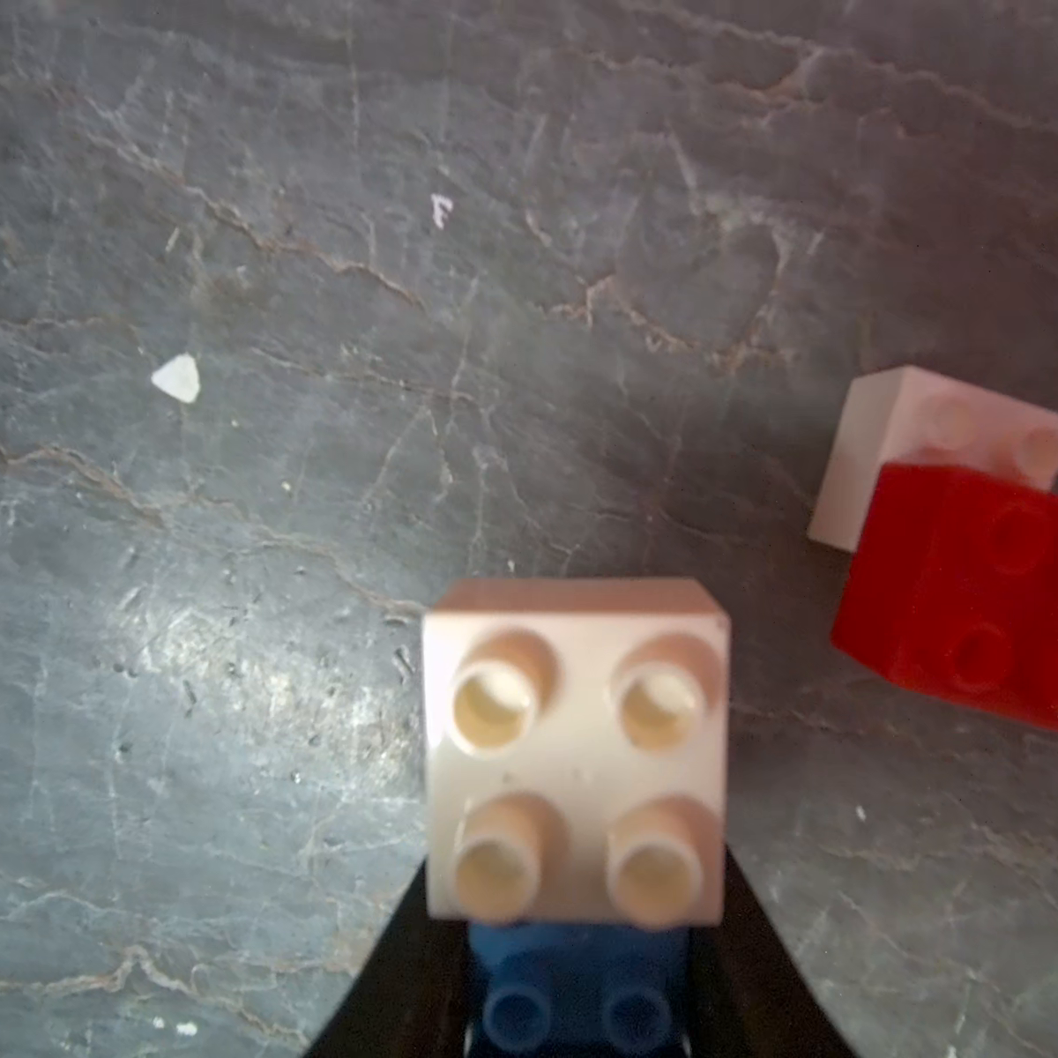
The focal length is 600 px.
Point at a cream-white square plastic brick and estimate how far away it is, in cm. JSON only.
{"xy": [577, 674], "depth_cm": 6.1}
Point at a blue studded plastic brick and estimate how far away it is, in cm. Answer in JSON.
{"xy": [577, 986], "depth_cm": 6.7}
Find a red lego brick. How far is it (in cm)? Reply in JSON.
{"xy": [1000, 575], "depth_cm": 8.5}
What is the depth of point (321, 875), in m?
0.126
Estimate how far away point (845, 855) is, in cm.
13.1
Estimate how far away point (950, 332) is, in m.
0.122
